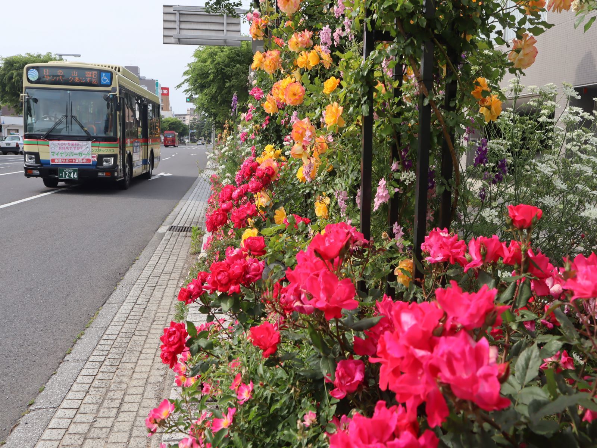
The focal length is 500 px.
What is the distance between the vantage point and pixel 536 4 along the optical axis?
2436 mm

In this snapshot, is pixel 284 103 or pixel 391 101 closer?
pixel 391 101

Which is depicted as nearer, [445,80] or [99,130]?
[445,80]

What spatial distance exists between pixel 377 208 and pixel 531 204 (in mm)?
1399

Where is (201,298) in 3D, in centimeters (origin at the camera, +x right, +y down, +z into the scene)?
(-39, 30, 201)

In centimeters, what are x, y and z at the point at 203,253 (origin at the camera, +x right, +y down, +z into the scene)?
(-110, 34, 579)

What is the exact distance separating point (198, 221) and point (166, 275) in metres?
3.68

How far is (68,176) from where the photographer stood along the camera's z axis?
1267 cm

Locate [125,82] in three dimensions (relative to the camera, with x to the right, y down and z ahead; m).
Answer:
(-4.90, -4.01, 14.09)

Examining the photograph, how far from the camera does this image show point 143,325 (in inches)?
172

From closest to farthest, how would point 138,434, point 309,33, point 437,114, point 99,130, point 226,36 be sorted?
point 437,114, point 138,434, point 309,33, point 99,130, point 226,36

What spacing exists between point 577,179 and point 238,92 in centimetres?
2141

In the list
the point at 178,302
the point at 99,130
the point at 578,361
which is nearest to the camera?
the point at 578,361

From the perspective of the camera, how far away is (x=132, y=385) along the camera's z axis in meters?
3.29

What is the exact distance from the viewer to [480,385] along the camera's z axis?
2.56ft

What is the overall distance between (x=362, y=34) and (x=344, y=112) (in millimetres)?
653

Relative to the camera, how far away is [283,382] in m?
1.73

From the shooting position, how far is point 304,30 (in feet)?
12.8

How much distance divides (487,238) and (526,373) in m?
0.55

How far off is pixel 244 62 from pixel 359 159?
23.7 metres

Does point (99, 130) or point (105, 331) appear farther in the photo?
point (99, 130)

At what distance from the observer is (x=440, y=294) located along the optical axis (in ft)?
3.04

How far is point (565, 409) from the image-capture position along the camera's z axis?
0.92 metres
